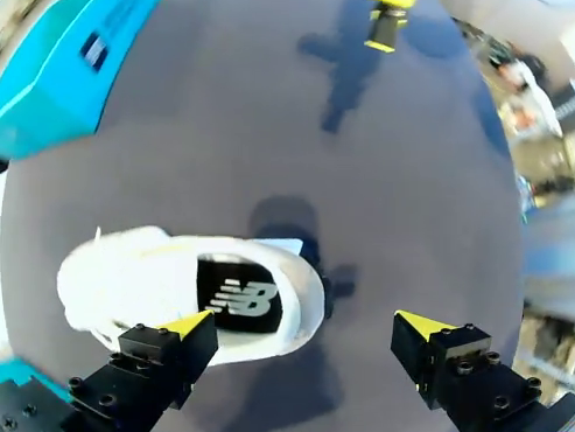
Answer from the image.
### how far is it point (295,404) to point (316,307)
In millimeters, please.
170

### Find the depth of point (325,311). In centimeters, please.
23.2

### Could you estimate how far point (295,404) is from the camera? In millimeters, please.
214

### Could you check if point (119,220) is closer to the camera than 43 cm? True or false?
True.

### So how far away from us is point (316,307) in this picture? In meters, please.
0.139

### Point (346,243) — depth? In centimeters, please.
24.5

